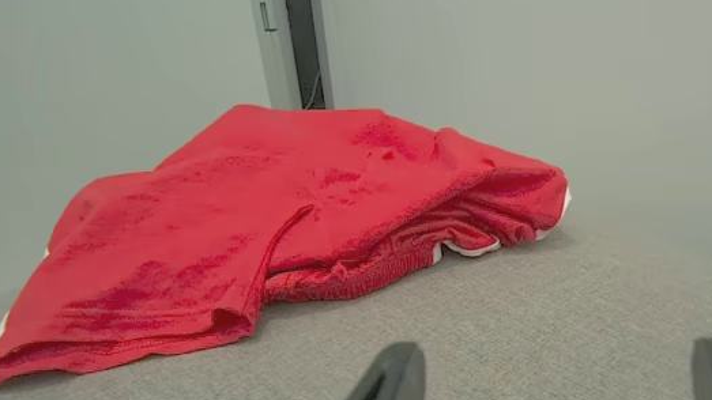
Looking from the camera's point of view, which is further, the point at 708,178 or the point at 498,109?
the point at 498,109

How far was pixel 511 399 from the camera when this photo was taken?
11.72 inches

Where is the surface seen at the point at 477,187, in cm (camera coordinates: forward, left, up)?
(43.6, -7.7, 0.9)

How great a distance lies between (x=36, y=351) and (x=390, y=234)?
19.2 cm

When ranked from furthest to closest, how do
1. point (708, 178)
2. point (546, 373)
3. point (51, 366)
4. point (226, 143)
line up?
point (708, 178) → point (226, 143) → point (51, 366) → point (546, 373)

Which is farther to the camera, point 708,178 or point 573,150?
point 573,150

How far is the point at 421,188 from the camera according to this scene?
1.397 feet

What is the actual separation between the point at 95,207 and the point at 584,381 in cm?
30.3

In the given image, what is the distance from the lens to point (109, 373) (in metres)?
0.379

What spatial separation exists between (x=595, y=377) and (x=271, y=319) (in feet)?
0.618

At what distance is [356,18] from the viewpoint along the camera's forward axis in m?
1.154

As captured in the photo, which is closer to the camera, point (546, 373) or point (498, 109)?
point (546, 373)

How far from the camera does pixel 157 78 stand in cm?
91.8

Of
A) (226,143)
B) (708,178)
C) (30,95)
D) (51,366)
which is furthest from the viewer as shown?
(30,95)

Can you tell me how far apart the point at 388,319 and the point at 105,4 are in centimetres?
63.0

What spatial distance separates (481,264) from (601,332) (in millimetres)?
110

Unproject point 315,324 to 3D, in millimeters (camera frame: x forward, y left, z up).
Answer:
(387, 23, -70)

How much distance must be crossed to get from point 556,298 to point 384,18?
803mm

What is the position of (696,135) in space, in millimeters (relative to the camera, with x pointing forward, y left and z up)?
(720, -381, 80)

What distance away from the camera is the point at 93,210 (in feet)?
1.462

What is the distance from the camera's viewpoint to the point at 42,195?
875 mm

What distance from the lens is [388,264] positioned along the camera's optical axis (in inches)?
16.24

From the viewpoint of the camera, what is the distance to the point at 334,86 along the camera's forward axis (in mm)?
1262
